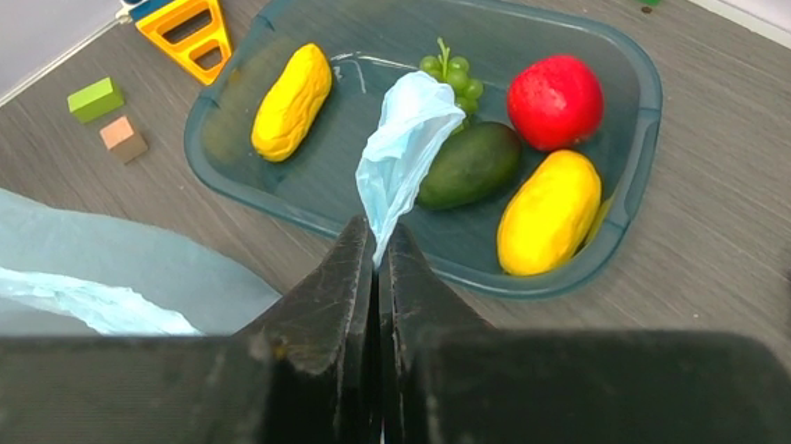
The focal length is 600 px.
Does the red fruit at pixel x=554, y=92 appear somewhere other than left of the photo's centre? yes
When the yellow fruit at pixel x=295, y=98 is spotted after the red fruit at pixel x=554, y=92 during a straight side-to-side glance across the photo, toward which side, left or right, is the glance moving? left
